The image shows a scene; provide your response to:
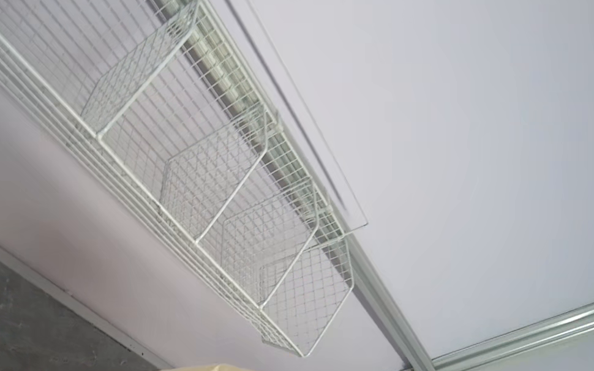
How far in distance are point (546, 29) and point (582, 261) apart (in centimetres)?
39.4

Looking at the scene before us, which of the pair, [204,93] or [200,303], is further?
[200,303]

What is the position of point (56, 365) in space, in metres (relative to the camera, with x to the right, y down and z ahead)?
(-0.318, 0.221, 0.475)

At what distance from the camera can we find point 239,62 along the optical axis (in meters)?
0.416

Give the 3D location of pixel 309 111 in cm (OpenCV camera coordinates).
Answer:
(0.9, -7.2, 47.2)

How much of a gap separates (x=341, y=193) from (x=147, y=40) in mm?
281

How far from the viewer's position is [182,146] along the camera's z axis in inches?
18.75

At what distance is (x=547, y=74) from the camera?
50.8cm

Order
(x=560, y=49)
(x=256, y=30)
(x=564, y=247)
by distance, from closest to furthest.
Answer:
(x=256, y=30)
(x=560, y=49)
(x=564, y=247)

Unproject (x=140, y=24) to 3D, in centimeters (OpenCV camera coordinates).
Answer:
(-15.2, -14.3, 39.9)

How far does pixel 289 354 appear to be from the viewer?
2.548 ft

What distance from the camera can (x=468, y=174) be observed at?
22.35 inches

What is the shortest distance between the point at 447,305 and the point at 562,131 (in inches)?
11.91

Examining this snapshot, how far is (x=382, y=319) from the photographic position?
27.29 inches

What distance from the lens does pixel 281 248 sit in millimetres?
599

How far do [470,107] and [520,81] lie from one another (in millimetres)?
50

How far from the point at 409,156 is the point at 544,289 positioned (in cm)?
38.8

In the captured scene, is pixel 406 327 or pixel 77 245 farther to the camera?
pixel 406 327

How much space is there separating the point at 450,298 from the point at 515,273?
98 mm

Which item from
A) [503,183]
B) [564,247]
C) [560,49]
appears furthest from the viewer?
[564,247]

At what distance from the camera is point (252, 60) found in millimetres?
426

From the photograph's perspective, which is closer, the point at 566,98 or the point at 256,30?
the point at 256,30

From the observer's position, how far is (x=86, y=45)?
0.394 m
